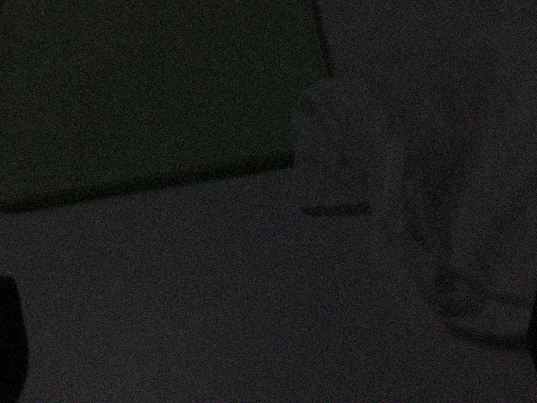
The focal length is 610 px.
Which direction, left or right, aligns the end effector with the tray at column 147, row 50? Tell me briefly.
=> Left, as far as I can tell.
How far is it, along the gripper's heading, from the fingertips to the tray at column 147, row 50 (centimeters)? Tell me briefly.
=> 30.2 centimetres or so.
